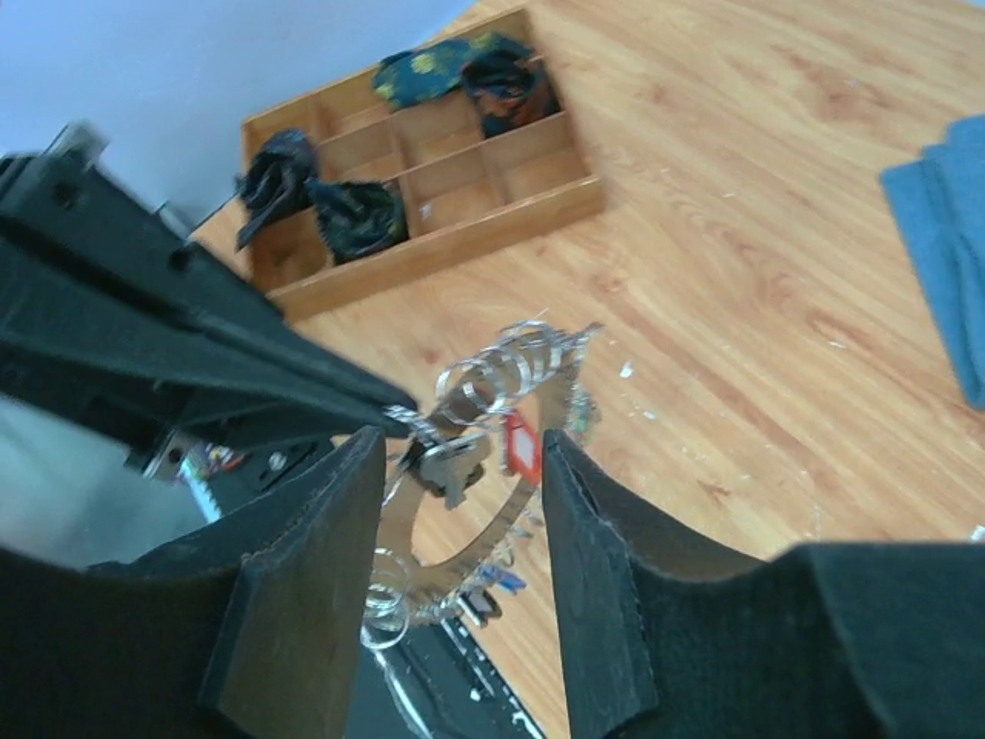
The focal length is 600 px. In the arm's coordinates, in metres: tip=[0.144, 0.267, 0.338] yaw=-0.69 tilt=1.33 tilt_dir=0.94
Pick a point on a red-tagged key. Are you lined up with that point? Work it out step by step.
Red-tagged key: pixel (520, 438)
Spot straight below the gripper: (592, 584)
Offset right in the picture ≈ 0.000 m
Offset up in the picture ≈ 0.027 m
Picture right, in the arm's axes = (cos(yaw), sin(yaw)) = (cos(-0.69), sin(-0.69)) = (0.771, -0.637)
Picture up, in the arm's axes = (-sin(yaw), cos(yaw)) = (0.637, 0.771)
Move = offset right × picture right + offset up × picture up = 0.000 × (0.771, -0.637) + 0.027 × (0.637, 0.771) = (0.017, 0.021) m
New position = tip + move = (0.144, 0.267) + (0.017, 0.021) = (0.161, 0.288) m
Distance to move = √(0.017² + 0.021²) = 0.027 m
Lined up (within 0.02 m)? 0.027 ≥ 0.02, so no
